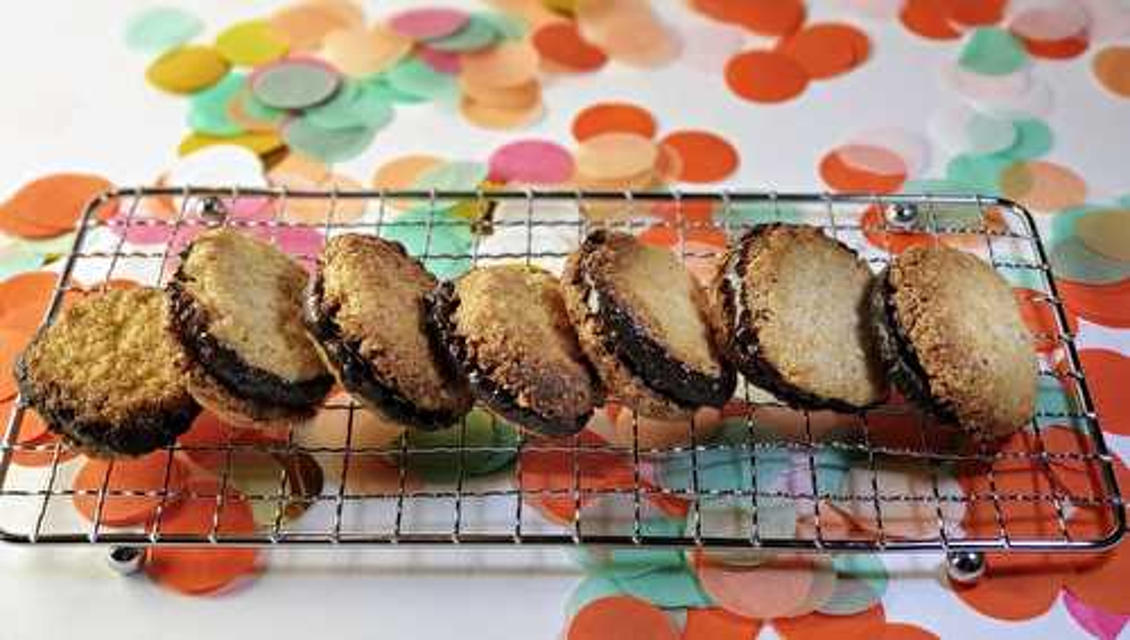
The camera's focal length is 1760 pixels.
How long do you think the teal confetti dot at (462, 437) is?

2.9 centimeters

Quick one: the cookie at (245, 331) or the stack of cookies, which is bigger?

The stack of cookies

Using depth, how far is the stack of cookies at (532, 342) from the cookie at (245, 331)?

7.0 centimeters

